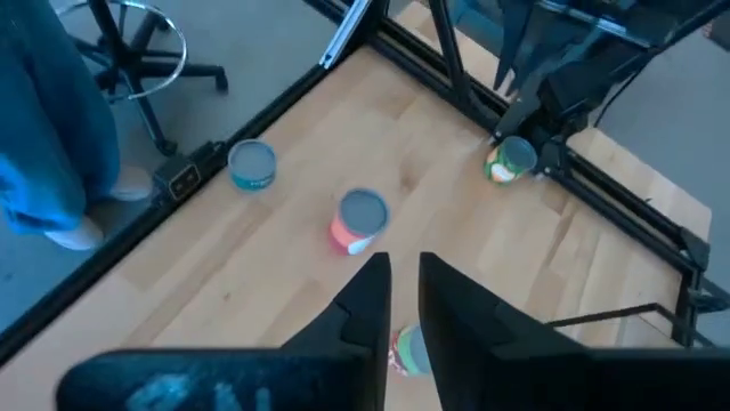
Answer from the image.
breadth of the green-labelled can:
59 millimeters
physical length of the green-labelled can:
83 millimeters
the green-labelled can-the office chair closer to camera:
the green-labelled can
